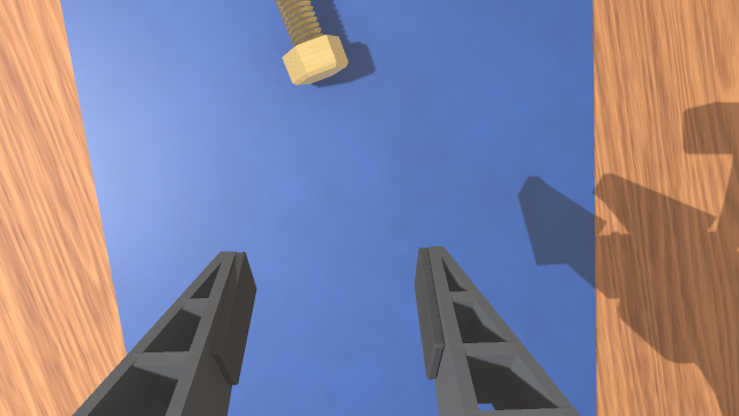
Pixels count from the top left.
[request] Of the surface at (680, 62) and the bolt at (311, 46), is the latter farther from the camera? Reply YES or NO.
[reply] NO
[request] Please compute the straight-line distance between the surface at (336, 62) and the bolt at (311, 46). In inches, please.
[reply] 0.6 in
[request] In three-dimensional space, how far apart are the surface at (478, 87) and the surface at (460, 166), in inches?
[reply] 2.2 in
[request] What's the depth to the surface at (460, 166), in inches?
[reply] 11.3 in
